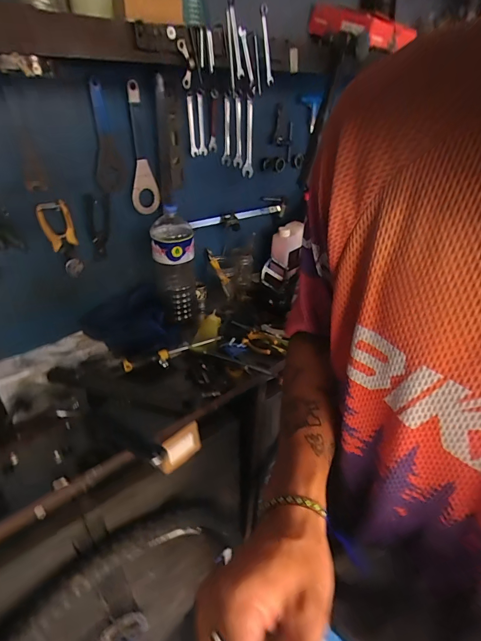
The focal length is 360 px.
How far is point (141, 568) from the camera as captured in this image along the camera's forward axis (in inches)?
33.71

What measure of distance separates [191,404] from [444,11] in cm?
158.7

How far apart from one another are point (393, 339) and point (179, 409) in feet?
1.775

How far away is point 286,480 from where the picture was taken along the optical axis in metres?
0.295

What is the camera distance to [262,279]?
113.9 cm

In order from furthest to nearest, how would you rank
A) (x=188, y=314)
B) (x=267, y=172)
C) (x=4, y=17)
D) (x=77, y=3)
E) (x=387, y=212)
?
(x=267, y=172) → (x=188, y=314) → (x=77, y=3) → (x=4, y=17) → (x=387, y=212)

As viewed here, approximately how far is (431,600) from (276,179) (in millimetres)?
1078

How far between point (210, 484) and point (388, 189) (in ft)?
2.740

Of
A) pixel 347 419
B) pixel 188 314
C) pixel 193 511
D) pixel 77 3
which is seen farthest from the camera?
pixel 188 314

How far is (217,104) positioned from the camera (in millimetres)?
917

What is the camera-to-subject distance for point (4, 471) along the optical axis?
1.990 ft

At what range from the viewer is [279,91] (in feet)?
3.362

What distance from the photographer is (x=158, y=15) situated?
2.663 feet

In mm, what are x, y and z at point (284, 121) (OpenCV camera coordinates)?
(132, -601, 1083)

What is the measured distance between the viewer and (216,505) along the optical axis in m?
0.911

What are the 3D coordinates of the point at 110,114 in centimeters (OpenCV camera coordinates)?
(-28.6, -45.5, 79.4)

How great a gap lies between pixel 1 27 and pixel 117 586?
1036 mm

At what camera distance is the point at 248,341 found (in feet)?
2.910

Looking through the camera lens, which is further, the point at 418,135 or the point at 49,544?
the point at 49,544

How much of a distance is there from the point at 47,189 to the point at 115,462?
551 mm

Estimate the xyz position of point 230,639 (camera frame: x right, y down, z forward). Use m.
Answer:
(-0.005, 0.168, 0.189)

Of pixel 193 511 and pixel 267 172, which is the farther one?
pixel 267 172

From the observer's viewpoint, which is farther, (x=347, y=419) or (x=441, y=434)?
(x=347, y=419)
